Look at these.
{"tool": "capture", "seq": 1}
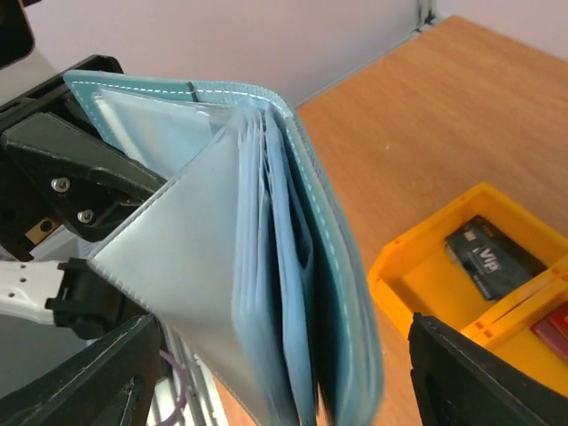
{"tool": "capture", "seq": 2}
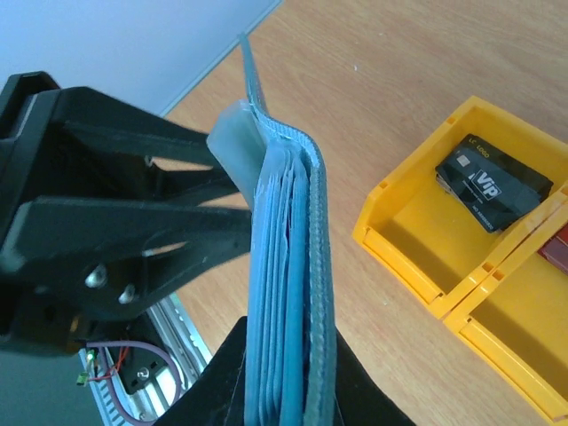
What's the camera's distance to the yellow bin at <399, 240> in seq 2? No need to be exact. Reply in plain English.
The camera is 39 centimetres from the yellow bin at <399, 240> in seq 2.
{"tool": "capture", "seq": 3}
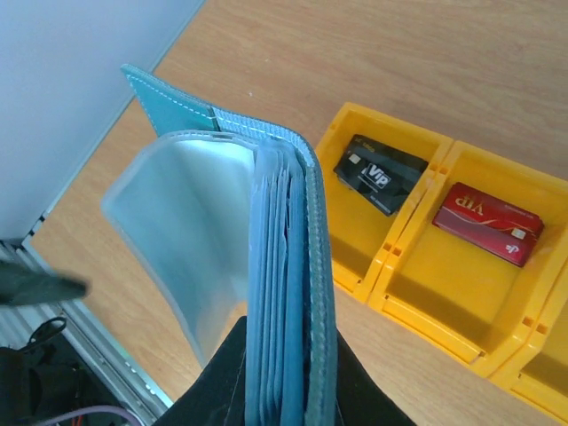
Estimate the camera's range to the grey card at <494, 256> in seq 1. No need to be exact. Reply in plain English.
Its depth is about 38 centimetres.
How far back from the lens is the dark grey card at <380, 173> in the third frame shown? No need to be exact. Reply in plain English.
The camera is 39 centimetres from the dark grey card at <380, 173> in the third frame shown.
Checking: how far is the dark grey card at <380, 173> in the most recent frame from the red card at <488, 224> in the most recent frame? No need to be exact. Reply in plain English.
I get 12 centimetres.
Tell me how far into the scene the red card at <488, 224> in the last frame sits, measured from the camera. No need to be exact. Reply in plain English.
I'd say 36 centimetres.
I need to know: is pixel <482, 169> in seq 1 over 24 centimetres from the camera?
Yes.
